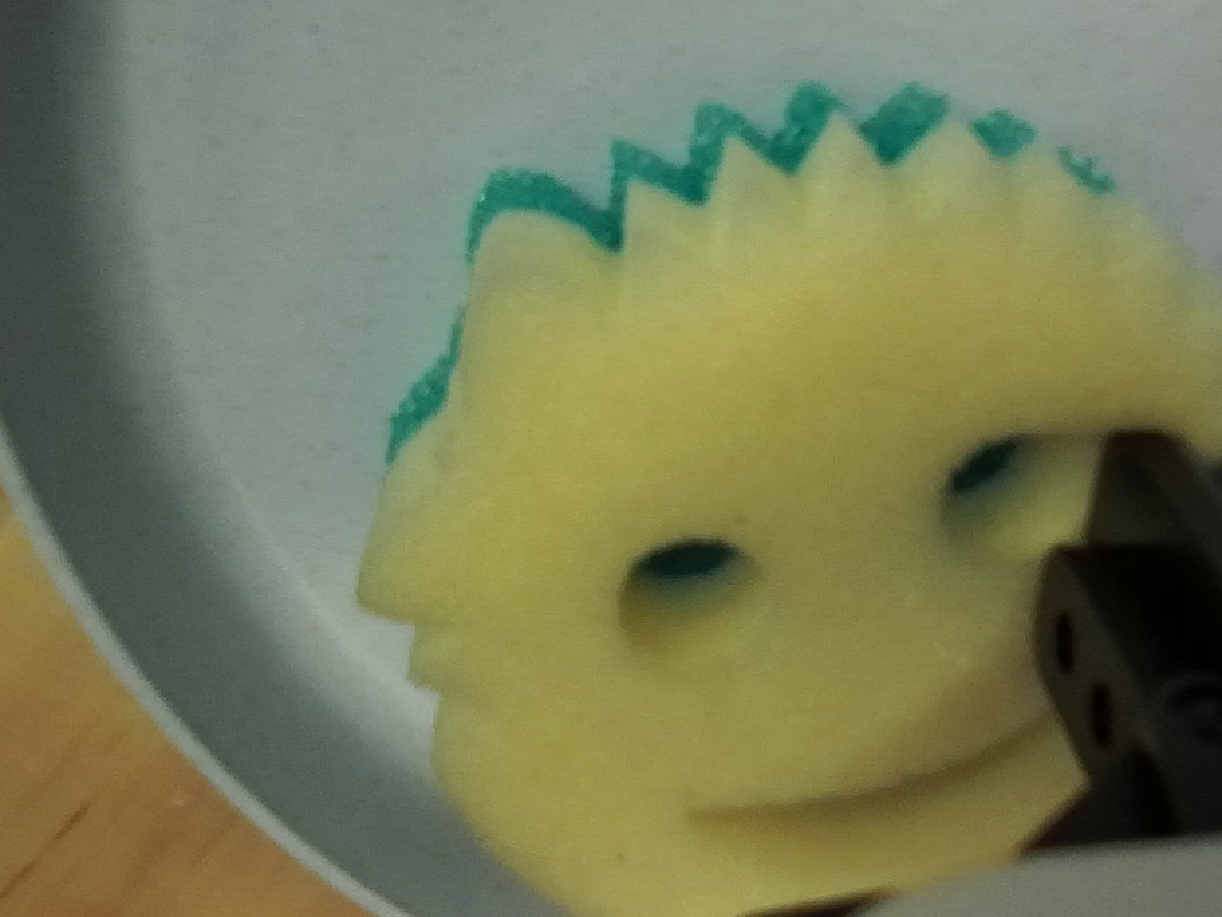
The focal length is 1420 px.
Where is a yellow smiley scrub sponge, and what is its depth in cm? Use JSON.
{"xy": [772, 400], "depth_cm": 14.1}
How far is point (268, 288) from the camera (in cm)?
16.8
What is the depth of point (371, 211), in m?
0.165
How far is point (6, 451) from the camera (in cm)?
15.3
